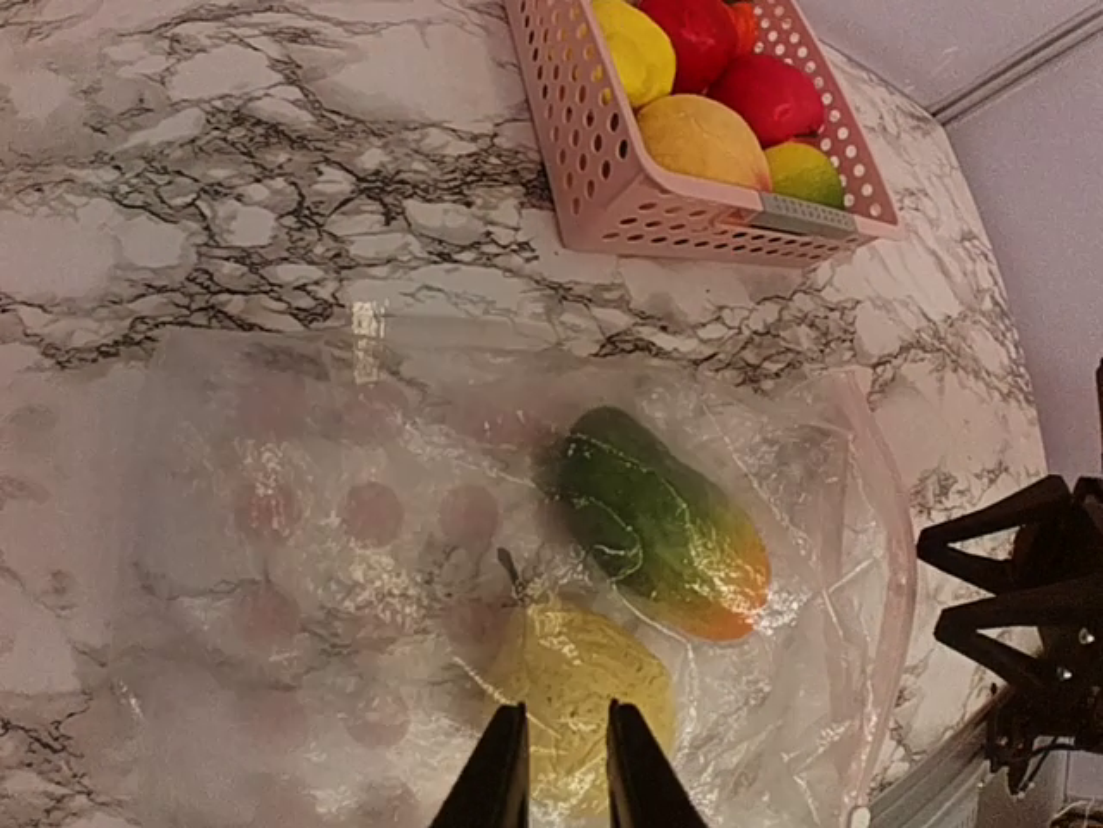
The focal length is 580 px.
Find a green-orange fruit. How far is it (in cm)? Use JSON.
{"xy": [657, 525], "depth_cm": 22.1}
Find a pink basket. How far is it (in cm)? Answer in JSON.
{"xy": [617, 202], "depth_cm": 23.6}
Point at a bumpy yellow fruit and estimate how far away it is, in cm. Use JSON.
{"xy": [564, 663], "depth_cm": 18.1}
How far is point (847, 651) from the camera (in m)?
0.31
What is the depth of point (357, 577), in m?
0.21
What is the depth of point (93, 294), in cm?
18.1
